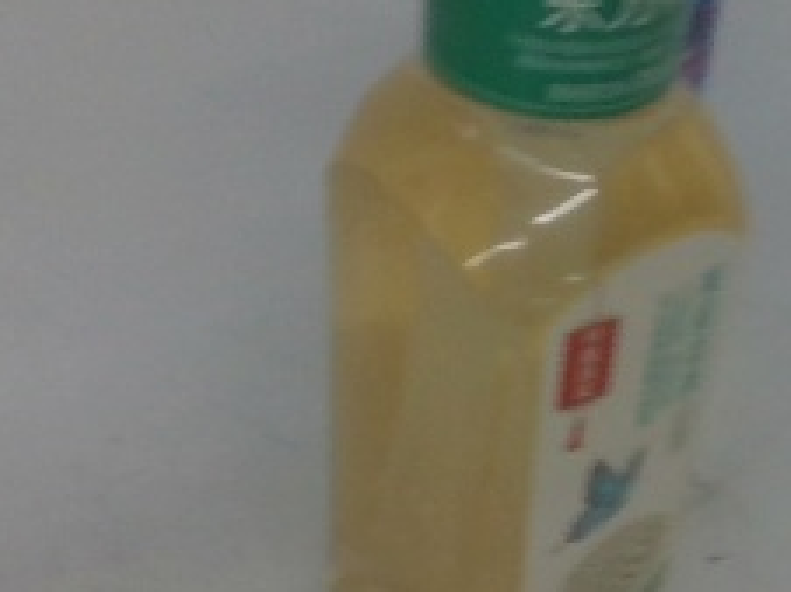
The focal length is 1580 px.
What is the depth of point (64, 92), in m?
0.482
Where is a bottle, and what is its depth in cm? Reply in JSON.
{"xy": [533, 187], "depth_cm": 23.3}
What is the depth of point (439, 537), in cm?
28.0
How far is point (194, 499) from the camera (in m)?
0.368
